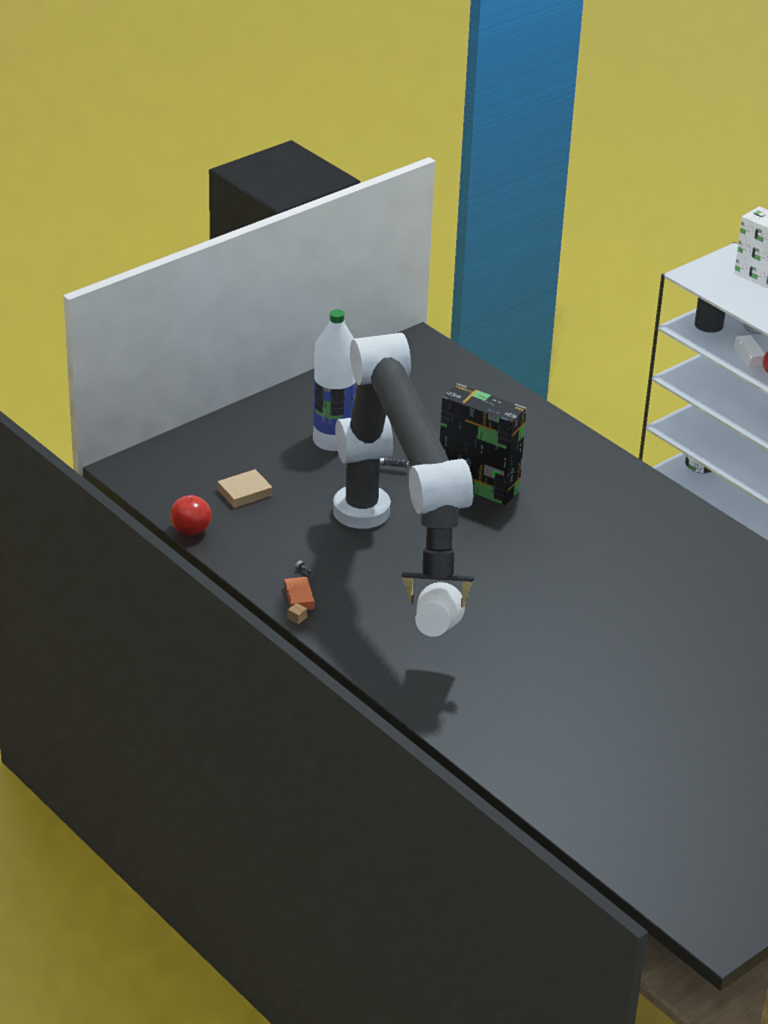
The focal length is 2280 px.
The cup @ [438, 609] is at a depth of 4.09 m.
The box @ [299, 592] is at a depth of 4.35 m.
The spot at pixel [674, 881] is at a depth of 3.80 m.
